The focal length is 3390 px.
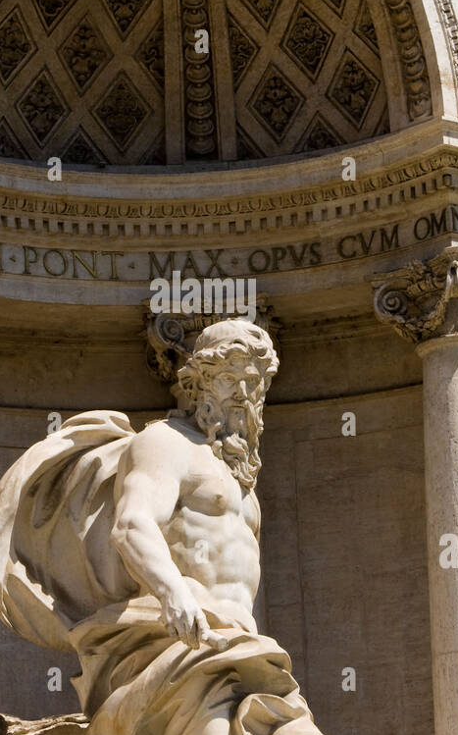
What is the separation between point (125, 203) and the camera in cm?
2141

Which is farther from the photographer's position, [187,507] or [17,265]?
[17,265]

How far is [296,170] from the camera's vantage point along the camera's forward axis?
21.4 meters

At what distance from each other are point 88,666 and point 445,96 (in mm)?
4972

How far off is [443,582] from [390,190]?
2.52m

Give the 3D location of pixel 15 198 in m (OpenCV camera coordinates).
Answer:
(-1.33, -1.05, 21.06)

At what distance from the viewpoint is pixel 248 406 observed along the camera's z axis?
18.0 meters

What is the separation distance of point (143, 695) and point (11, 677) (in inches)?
157

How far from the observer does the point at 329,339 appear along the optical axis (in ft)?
72.3

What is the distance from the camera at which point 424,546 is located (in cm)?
2155

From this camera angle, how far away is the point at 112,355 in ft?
71.6

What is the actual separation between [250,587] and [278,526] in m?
4.07

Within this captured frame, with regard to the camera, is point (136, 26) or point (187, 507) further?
point (136, 26)

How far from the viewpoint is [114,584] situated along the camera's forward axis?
698 inches

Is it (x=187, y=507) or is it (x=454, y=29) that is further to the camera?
(x=454, y=29)

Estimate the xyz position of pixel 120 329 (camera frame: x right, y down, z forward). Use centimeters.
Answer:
(-69, -24, 2160)

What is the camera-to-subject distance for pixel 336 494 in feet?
72.0

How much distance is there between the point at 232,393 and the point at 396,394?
161 inches

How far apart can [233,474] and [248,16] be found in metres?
5.02

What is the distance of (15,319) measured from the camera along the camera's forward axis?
69.9 feet

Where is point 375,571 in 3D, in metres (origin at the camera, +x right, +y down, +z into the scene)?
(0.94, 1.31, 21.74)
